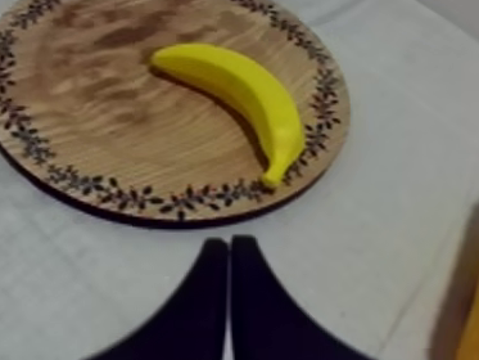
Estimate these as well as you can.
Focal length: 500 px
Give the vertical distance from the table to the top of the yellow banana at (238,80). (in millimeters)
36 mm
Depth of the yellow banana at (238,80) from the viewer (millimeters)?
360 mm
